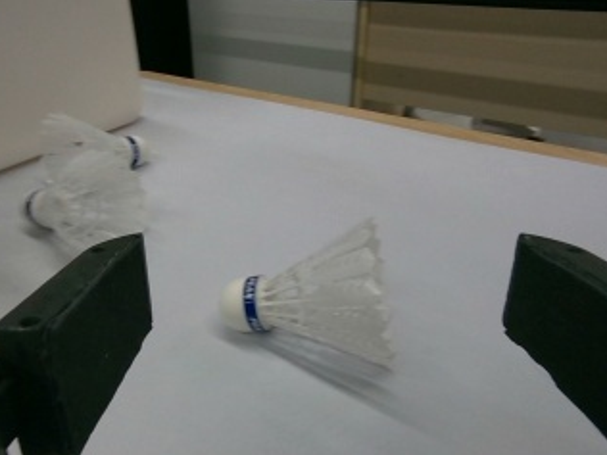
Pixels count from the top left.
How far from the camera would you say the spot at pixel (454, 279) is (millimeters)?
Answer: That's 236 mm.
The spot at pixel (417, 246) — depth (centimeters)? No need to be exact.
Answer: Close to 26 cm.
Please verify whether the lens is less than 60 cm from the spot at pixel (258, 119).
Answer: Yep
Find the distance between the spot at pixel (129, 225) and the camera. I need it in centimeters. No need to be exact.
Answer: Roughly 27 cm from the viewpoint.
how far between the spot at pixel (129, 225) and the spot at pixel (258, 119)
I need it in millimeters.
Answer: About 233 mm, straight-line.
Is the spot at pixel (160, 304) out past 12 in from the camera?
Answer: Nope
